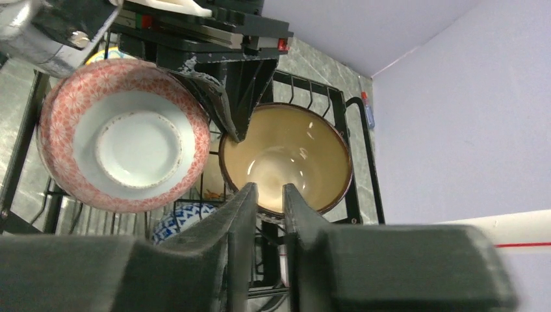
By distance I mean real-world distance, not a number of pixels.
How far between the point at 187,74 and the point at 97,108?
63 millimetres

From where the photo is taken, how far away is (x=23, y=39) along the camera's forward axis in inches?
3.58

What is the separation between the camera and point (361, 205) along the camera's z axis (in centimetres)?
63.1

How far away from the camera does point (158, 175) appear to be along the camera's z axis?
0.581 feet

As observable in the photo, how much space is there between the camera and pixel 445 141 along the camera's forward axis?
1.874 ft

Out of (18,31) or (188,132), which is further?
(188,132)

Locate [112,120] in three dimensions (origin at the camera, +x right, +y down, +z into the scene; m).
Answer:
(-0.096, -0.019, 0.160)

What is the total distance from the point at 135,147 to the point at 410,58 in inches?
29.62

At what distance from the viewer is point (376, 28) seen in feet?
2.279

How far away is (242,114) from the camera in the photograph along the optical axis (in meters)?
0.227

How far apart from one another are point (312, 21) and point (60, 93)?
25.20 inches

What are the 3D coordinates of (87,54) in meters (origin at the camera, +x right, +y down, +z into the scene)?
(-0.073, -0.038, 0.106)

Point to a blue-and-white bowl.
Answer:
(186, 218)

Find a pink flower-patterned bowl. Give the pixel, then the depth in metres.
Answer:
[123, 140], 0.165 metres

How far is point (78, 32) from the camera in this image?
99 millimetres

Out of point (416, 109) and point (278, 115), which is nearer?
point (278, 115)

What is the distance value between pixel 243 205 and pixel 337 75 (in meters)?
0.692

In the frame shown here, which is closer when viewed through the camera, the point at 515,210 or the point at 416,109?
the point at 515,210

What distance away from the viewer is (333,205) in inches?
8.87
